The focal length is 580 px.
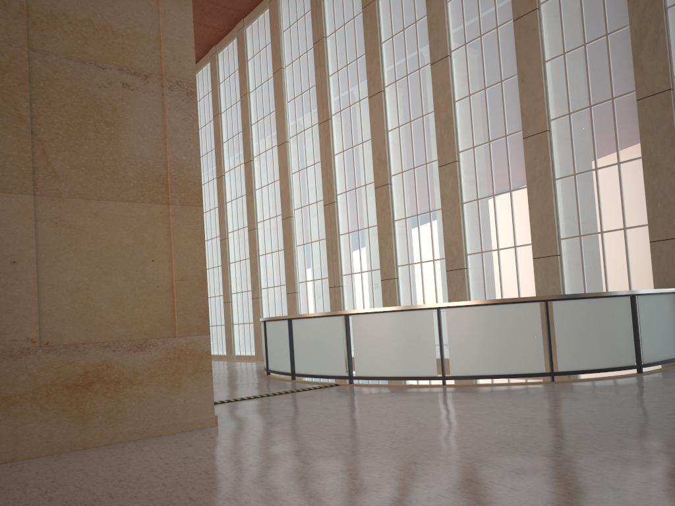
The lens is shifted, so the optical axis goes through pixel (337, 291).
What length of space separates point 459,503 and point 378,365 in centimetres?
855

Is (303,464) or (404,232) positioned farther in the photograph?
(404,232)

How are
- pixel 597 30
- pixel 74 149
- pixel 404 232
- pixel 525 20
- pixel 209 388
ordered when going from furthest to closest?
pixel 404 232 → pixel 525 20 → pixel 597 30 → pixel 209 388 → pixel 74 149

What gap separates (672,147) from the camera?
13.7 meters

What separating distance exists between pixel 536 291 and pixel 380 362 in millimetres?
6022

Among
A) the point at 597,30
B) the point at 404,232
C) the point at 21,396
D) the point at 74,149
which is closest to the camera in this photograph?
the point at 21,396

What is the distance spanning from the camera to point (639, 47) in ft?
46.6

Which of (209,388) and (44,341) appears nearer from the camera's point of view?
(44,341)

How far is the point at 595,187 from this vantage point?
15344 mm

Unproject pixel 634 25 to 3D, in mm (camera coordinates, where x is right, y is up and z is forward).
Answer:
(7283, 6524, 14306)

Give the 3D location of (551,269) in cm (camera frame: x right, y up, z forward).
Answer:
(596, 60, 1626)

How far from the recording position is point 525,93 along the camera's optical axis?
16781 mm

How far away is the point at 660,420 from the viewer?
747 cm

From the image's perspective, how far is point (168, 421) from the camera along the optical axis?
881 cm

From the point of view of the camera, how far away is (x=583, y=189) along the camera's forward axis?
1563cm

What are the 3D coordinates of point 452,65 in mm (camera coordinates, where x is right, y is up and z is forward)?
(3764, 7389, 19089)

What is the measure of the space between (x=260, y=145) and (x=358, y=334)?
18147mm

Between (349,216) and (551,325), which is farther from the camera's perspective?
(349,216)

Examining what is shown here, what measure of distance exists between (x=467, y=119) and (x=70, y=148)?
44.4ft

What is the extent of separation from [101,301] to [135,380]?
1251 mm

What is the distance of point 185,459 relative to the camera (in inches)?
275

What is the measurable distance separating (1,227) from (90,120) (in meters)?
2.02

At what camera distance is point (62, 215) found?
8171mm
